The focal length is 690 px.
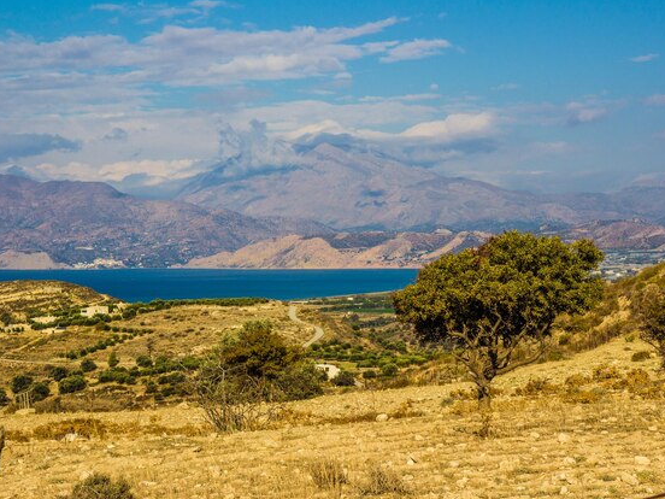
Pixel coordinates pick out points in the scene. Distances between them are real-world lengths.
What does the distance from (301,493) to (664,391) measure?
16189 millimetres

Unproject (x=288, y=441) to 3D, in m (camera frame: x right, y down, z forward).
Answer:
(-1.25, 5.44, 19.45)

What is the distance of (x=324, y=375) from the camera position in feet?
171

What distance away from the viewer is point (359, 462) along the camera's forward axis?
15962mm

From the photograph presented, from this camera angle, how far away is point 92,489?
42.7 ft

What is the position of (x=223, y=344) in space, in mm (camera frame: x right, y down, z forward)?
(-6959, 6039, 43722)

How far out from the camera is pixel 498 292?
2456 centimetres

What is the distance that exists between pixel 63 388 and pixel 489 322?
136 ft

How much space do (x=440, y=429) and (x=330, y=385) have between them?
28.7 m

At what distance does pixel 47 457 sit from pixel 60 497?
5.47 m

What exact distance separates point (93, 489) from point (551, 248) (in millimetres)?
20700

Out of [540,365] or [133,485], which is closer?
[133,485]

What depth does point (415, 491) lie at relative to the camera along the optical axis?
13.1 metres

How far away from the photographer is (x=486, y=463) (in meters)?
15.1

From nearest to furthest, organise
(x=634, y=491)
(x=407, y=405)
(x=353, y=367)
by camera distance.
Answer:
(x=634, y=491)
(x=407, y=405)
(x=353, y=367)

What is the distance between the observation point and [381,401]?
99.4 feet

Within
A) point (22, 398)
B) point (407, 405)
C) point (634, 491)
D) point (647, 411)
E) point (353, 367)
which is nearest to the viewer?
point (634, 491)

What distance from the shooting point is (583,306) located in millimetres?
27615

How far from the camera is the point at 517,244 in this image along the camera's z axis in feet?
93.4

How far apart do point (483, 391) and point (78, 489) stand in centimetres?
1406

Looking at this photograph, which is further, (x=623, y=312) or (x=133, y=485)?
(x=623, y=312)

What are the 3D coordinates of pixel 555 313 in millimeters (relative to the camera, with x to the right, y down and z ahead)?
(8902, 2572, 27636)
